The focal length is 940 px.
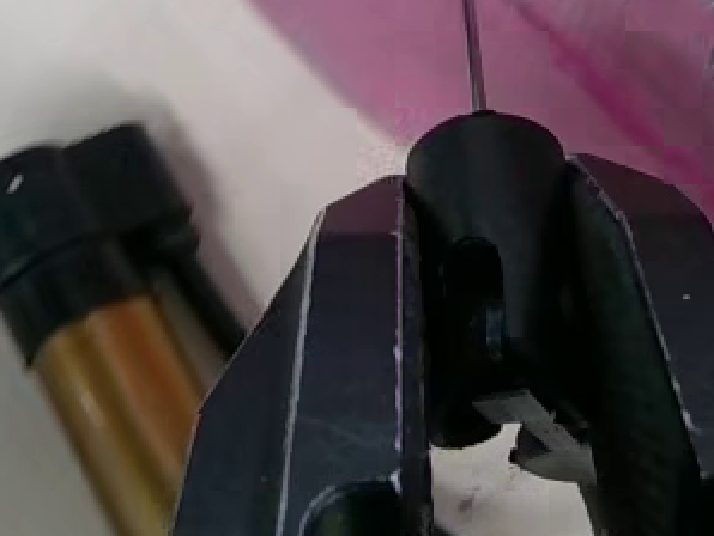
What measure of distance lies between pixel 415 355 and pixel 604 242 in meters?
0.022

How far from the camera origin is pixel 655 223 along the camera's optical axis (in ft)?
0.251

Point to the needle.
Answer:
[468, 41]

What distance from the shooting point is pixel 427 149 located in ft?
0.314

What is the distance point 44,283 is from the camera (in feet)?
0.654

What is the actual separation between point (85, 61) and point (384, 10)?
0.108 m

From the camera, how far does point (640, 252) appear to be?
2.90 inches

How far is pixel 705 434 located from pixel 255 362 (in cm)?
3.2

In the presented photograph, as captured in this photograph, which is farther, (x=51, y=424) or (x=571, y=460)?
(x=51, y=424)

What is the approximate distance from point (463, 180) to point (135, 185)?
13.7 centimetres

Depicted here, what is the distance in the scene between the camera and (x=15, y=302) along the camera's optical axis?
20.1 cm

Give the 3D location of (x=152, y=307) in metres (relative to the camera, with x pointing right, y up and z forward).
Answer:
(-0.043, -0.008, 0.204)

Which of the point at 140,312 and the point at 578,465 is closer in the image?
the point at 578,465

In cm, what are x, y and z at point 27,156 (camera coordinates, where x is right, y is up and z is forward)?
(-7.3, 2.5, 20.9)

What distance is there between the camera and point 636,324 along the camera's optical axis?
71 mm

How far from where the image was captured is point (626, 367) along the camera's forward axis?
73 millimetres

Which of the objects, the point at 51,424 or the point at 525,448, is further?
the point at 51,424

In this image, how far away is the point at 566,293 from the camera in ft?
0.279
